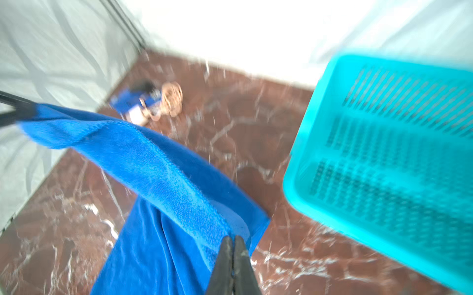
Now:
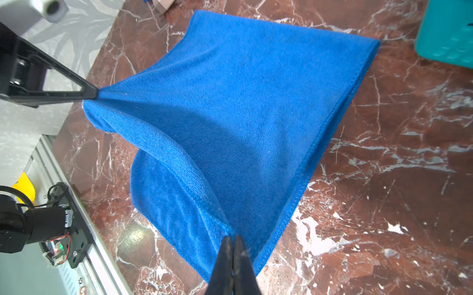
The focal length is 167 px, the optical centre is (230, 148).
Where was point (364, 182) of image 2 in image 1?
[286, 286]
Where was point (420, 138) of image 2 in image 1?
[311, 252]
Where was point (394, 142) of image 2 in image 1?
[299, 256]
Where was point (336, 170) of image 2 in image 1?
[268, 277]
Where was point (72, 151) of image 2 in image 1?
[17, 259]
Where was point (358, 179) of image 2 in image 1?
[282, 285]
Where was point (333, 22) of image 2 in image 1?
[259, 164]
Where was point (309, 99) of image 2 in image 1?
[248, 222]
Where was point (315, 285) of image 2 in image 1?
out of view
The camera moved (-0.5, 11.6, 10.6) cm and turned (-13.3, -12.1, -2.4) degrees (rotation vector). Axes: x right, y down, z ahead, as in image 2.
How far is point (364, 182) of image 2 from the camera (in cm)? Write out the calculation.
Match in image 1: (286, 286)
Lens distortion: small, but non-square pixels can throw off triangulation
Depth ~ 18.3 cm
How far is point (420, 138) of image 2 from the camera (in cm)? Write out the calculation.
Match in image 1: (311, 252)
Lens distortion: small, but non-square pixels can throw off triangulation
Depth ~ 17.1 cm
